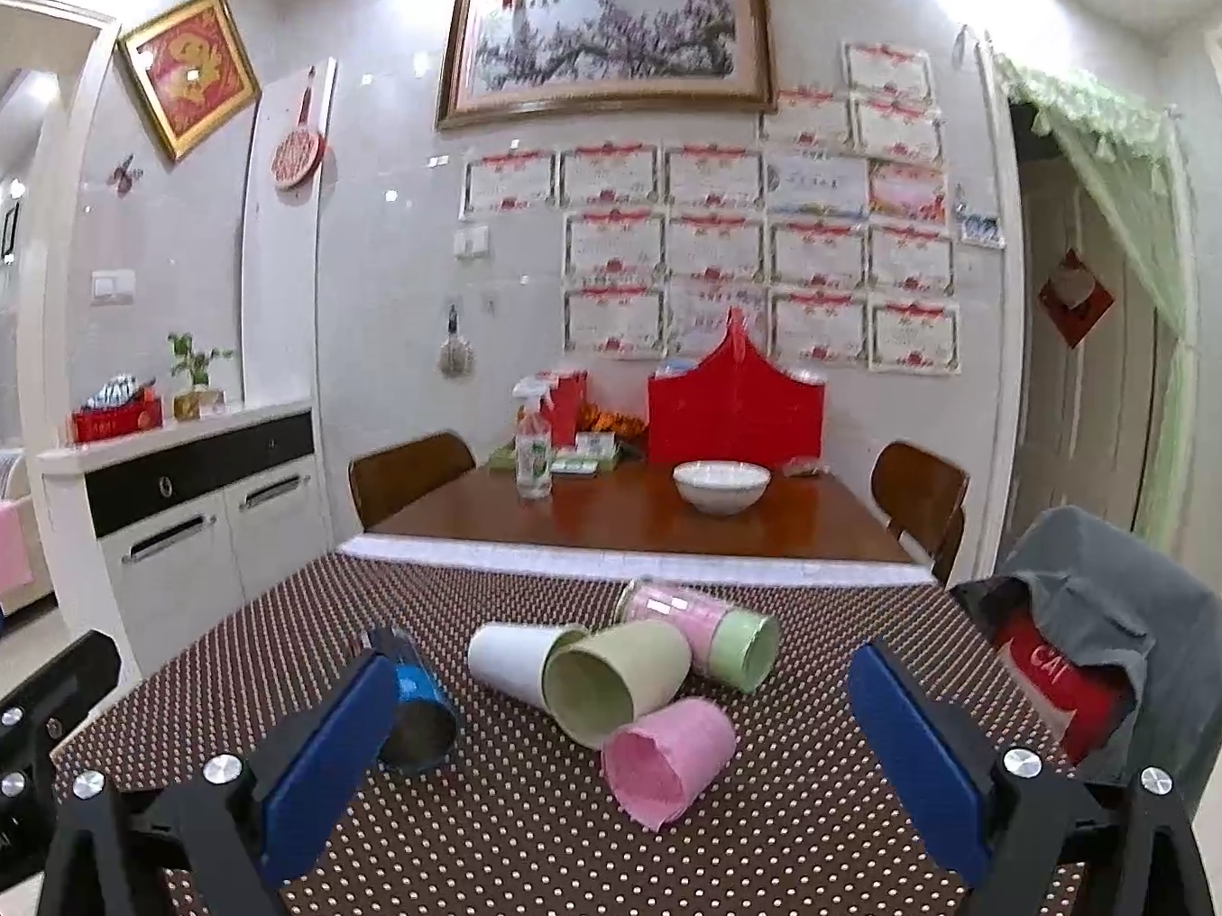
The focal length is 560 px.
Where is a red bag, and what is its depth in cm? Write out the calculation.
Pixel: (735, 424)
Endpoints: (647, 387), (823, 391)
Apparent span = √((823 − 647)² + (391 − 387)²) = 176 px
Actual span ≈ 40.9 cm
Depth = focal length × actual span ÷ apparent span = 560 × 40.9 ÷ 176 = 130.1 cm
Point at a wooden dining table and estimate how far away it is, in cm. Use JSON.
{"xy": [640, 514], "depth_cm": 92.4}
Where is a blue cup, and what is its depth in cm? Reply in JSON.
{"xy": [417, 712], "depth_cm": 34.5}
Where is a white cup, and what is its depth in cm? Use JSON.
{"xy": [523, 658], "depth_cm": 39.6}
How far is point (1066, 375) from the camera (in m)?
1.758
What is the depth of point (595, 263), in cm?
139.7
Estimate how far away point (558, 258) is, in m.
1.405
